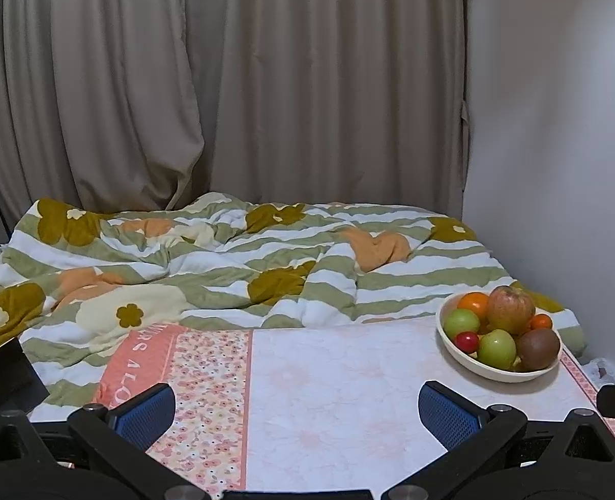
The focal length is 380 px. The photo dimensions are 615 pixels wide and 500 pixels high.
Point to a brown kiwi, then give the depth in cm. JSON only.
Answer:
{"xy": [538, 347], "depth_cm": 40.5}

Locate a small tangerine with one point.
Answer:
[540,322]

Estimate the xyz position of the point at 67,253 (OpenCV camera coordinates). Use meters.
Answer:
(-0.734, -0.011, 1.005)

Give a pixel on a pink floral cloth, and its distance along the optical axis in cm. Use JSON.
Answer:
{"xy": [323, 403], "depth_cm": 41.1}

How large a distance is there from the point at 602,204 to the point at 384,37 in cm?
101.4

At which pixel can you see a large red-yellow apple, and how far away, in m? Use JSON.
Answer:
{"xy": [511, 310], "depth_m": 0.437}

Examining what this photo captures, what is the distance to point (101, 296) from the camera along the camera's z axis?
0.846 m

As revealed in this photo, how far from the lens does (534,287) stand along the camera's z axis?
43.64 inches

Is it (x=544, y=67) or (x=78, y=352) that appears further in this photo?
(x=544, y=67)

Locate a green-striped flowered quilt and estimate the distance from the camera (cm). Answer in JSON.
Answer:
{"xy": [196, 270], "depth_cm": 103.2}

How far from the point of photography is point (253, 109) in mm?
1463

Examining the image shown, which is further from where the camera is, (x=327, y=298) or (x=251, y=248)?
(x=251, y=248)

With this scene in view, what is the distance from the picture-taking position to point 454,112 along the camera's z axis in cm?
144.2

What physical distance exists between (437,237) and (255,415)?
101.7 cm

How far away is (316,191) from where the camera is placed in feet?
5.384

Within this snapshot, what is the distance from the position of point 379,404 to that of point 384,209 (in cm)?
115.1

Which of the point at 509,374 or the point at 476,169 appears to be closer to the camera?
the point at 509,374

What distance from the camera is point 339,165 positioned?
157.9 cm

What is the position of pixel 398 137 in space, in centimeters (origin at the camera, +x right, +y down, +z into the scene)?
(39.5, -49.9, 158.7)

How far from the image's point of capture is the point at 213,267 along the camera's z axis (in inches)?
40.59

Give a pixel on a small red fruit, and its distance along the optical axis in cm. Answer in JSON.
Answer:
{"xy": [467, 341], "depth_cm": 44.0}

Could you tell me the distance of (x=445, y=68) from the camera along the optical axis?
1395 millimetres

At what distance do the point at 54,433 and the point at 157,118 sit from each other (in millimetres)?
1422
